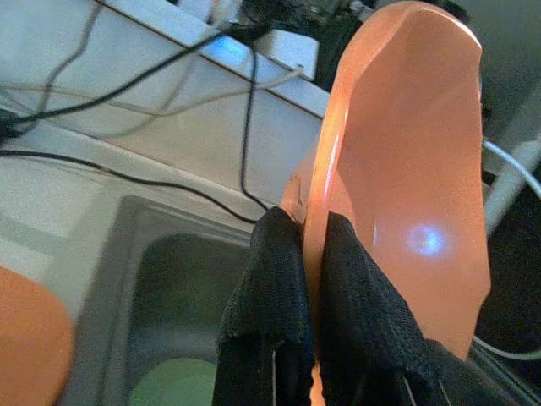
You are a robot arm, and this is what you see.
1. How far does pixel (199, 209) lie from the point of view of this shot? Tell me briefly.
Pixel (199, 209) has a depth from the camera of 50.2 cm.
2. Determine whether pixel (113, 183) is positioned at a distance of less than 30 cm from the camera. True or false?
false
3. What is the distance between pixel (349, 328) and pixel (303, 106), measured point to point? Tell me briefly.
In the real scene, pixel (349, 328) and pixel (303, 106) are separated by 47.9 cm, point to point.
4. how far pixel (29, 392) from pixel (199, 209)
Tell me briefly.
The distance of pixel (29, 392) from pixel (199, 209) is about 33.7 cm.
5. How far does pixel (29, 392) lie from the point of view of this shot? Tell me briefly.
Measured from the camera, pixel (29, 392) is 17.8 cm away.
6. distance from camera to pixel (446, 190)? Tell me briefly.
Pixel (446, 190) has a depth from the camera of 21.0 cm.
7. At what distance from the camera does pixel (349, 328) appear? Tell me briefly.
The z-distance from the camera to pixel (349, 328) is 6.1 cm.
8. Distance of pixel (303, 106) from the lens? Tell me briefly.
Pixel (303, 106) lies at roughly 50.7 cm from the camera.
